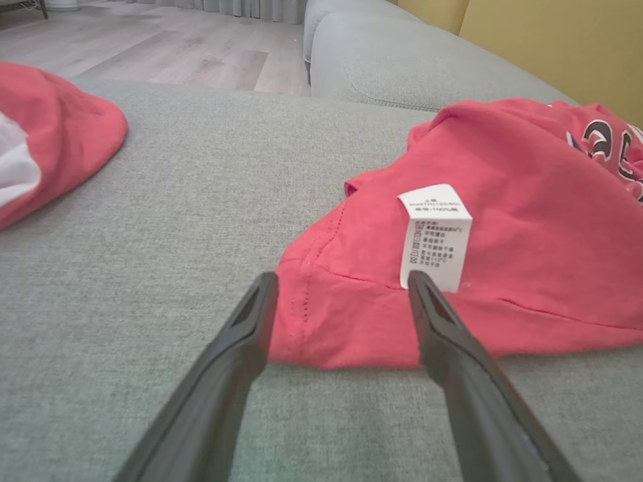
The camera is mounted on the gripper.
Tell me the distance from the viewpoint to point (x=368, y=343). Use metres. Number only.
0.125
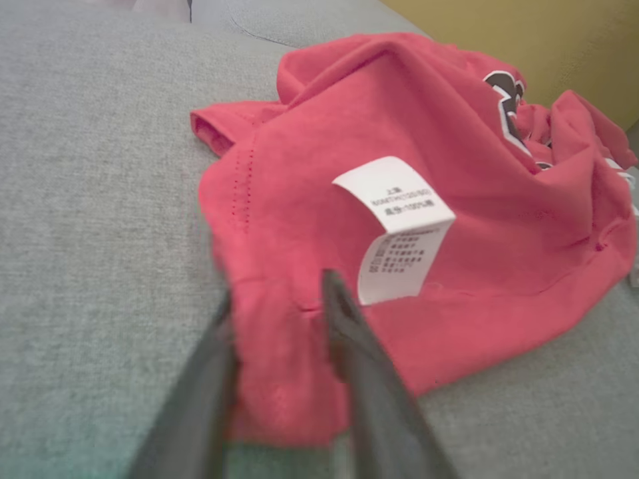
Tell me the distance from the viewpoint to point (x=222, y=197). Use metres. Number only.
0.111
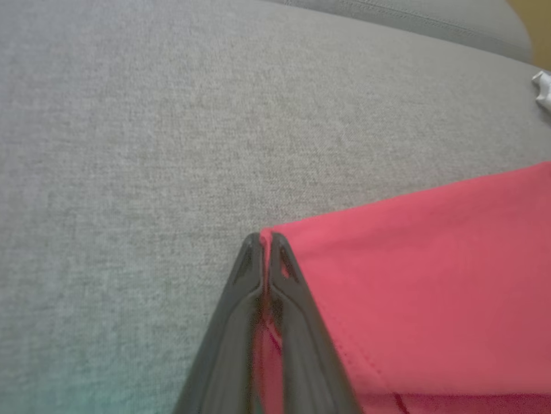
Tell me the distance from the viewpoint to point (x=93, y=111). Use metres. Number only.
0.110
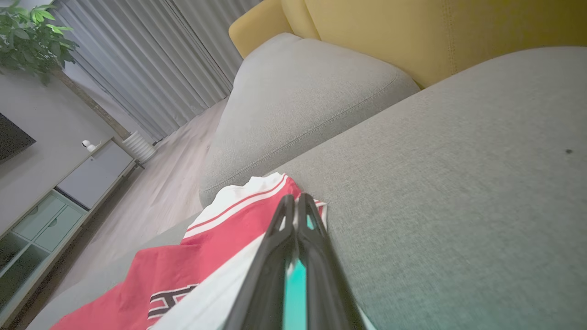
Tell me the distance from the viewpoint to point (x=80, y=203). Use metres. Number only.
1.895
